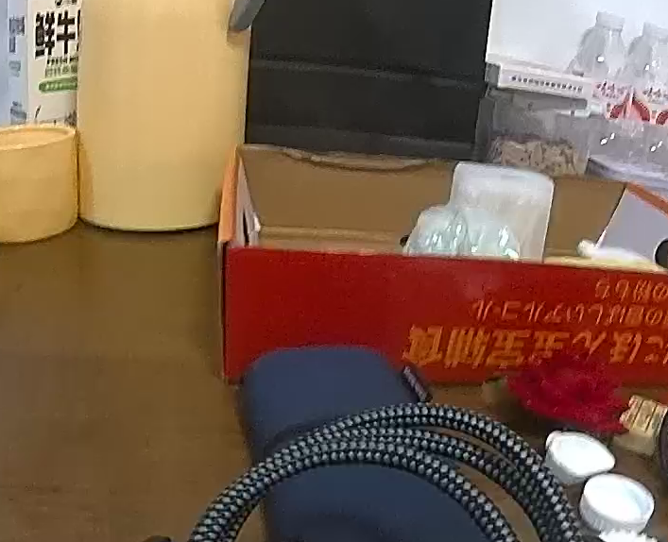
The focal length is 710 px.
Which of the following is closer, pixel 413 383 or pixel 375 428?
pixel 375 428

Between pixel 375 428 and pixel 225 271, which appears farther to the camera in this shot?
pixel 225 271

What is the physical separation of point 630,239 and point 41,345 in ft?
1.441

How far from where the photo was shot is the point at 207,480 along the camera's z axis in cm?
26.5

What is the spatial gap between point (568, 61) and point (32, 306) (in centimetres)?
63.4

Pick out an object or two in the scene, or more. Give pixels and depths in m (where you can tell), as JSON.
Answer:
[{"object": "coiled black braided cable", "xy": [380, 498]}, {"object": "yellow thermos", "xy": [161, 71], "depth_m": 0.498}]

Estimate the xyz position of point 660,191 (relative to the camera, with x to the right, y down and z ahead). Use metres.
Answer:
(0.338, -0.092, 0.681)

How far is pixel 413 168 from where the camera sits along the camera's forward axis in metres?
0.533

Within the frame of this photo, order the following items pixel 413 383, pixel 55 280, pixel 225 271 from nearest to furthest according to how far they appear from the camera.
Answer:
pixel 413 383 < pixel 225 271 < pixel 55 280

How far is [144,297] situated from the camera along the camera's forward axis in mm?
425

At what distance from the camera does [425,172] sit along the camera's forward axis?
1.759 ft

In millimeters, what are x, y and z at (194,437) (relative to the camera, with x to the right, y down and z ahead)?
(-60, 70, 292)

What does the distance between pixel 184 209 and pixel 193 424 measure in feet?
0.878

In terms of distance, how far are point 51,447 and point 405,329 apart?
170mm

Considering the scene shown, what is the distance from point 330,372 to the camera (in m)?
0.294

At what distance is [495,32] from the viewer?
0.751 metres

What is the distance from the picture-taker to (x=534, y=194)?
1.459ft

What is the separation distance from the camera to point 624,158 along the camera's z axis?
29.27 inches
